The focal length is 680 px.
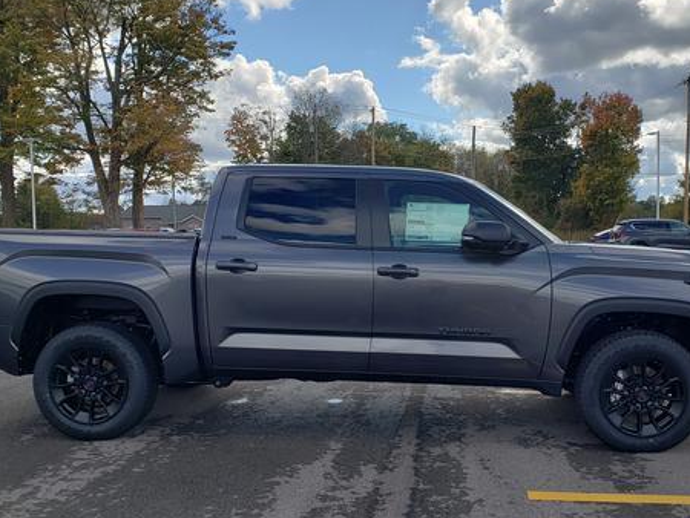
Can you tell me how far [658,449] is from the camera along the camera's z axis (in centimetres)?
451

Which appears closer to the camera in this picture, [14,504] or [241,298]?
[14,504]

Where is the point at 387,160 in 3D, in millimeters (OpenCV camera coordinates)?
(4227, -9790, 67908)

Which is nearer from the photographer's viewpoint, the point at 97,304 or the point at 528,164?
the point at 97,304

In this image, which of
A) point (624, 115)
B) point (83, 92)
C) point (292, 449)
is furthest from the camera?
point (624, 115)

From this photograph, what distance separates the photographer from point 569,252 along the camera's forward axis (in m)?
4.60

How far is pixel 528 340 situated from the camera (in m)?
4.53

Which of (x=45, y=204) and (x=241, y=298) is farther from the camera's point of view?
(x=45, y=204)

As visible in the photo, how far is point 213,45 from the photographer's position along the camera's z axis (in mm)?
40717

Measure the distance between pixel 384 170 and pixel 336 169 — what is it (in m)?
0.35

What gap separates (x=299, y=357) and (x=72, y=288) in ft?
5.39

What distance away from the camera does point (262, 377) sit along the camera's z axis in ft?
16.3

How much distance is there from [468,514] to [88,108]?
129 feet

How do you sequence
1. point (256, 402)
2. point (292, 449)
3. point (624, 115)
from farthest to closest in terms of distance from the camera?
1. point (624, 115)
2. point (256, 402)
3. point (292, 449)

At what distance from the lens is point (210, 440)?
16.4 ft

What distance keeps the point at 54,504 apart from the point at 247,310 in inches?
64.7

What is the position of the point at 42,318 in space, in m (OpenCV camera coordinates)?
(-2.21, 0.43, 5.14)

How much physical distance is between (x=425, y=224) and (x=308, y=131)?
58.4 meters

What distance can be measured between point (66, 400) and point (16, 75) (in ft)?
121

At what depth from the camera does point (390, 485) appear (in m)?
4.03

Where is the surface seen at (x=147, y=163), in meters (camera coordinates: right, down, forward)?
(-11.45, -5.58, 40.94)

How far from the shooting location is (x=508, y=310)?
4.54 metres

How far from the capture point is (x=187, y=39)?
39094 millimetres
